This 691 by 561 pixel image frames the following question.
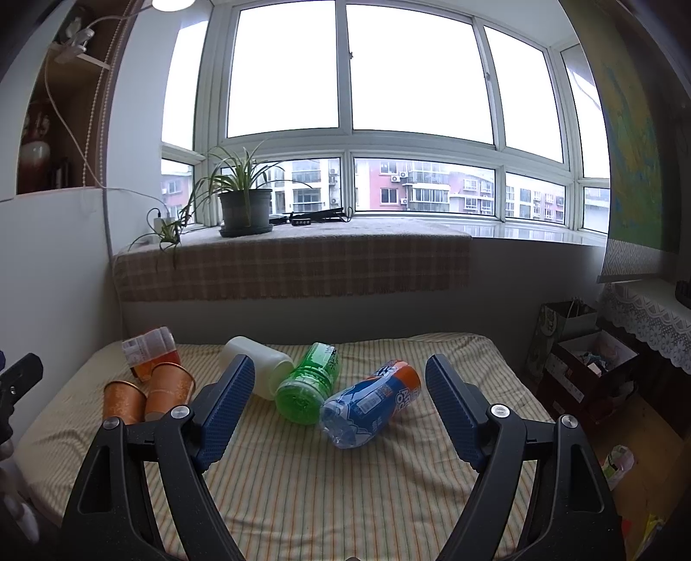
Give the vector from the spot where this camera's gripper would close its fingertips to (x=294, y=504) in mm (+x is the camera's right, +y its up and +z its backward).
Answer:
(-46, -176, -64)

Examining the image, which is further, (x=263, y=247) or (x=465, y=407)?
(x=263, y=247)

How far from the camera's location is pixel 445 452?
242mm

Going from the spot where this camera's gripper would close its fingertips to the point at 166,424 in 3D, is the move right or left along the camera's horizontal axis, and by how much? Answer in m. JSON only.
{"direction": "left", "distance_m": 0.058}

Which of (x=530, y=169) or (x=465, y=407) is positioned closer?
(x=465, y=407)

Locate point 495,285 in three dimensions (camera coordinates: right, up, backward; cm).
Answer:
(39.6, 0.4, -60.3)

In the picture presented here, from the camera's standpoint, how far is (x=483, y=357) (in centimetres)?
41.4

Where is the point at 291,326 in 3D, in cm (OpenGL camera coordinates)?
(-11.4, -9.2, -60.3)

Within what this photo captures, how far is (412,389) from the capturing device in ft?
1.003

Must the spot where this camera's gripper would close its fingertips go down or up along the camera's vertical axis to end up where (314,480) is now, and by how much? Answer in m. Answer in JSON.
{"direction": "down", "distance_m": 0.165}

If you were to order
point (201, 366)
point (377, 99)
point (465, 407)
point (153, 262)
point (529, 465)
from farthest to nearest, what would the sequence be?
point (377, 99), point (153, 262), point (201, 366), point (529, 465), point (465, 407)

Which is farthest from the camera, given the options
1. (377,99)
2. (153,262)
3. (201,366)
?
(377,99)

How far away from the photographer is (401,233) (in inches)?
22.00

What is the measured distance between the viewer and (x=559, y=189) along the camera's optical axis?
1277mm

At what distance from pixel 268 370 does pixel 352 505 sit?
198 mm

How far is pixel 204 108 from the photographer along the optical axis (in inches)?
39.78

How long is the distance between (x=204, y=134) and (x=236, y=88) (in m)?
0.306

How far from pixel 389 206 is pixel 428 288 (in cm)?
83.1

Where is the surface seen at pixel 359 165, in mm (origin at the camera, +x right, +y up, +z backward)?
(94, 611, -1236)

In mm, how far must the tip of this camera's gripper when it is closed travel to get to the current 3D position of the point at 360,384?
186

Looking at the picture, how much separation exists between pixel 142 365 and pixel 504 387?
22.77 inches

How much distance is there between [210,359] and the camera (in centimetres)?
44.3

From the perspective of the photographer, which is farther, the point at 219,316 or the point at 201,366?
the point at 219,316

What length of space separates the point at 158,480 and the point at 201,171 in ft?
4.356

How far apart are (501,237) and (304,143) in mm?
1008

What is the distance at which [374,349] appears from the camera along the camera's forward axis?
1.532ft

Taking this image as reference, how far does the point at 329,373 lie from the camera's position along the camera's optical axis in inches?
13.51
